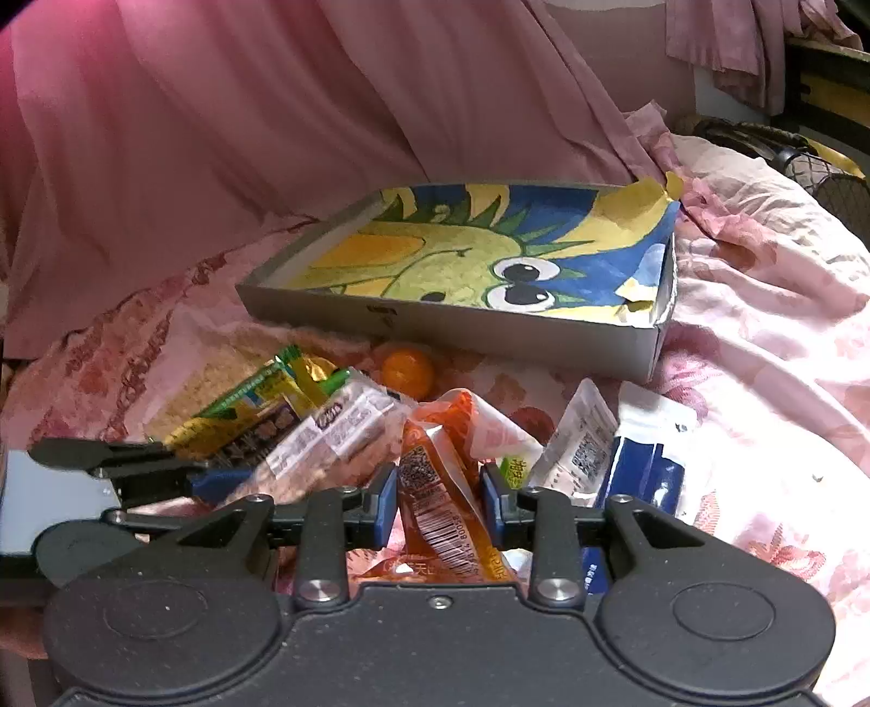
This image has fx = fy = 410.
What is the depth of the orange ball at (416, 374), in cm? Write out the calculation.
Real size ≈ 3.4 cm
Opposite edges: (384, 360), (434, 382)
Size in pixels = √((434 - 384)² + (382 - 360)²) = 55 px
Depth = focal length × real size / size in pixels = 410 × 3.4 / 55 = 25.3 cm
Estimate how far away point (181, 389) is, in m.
0.282
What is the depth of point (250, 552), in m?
0.065
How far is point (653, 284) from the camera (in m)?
0.252
